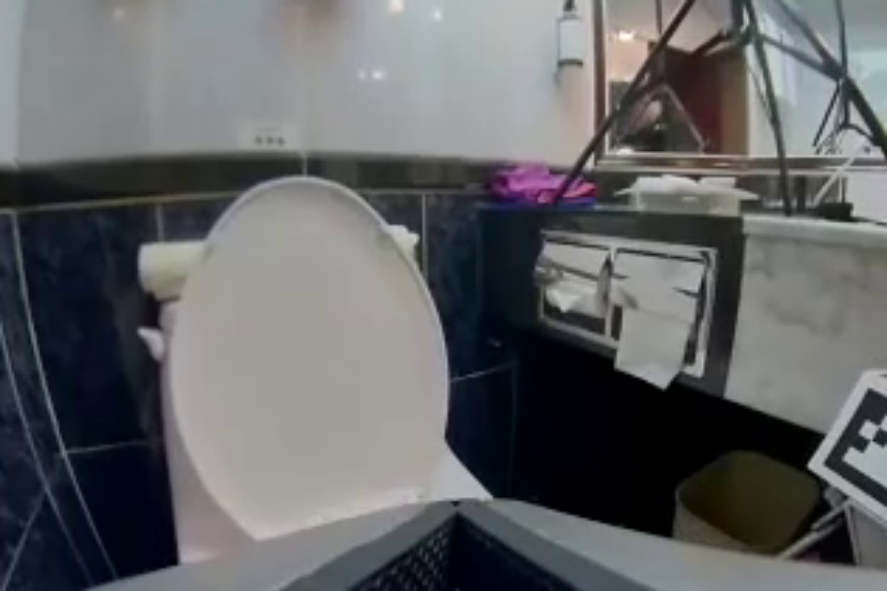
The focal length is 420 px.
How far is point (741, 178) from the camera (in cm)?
87.2
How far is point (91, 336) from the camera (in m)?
0.562
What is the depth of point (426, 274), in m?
0.838
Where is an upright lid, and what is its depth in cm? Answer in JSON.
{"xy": [297, 364], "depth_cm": 51.0}
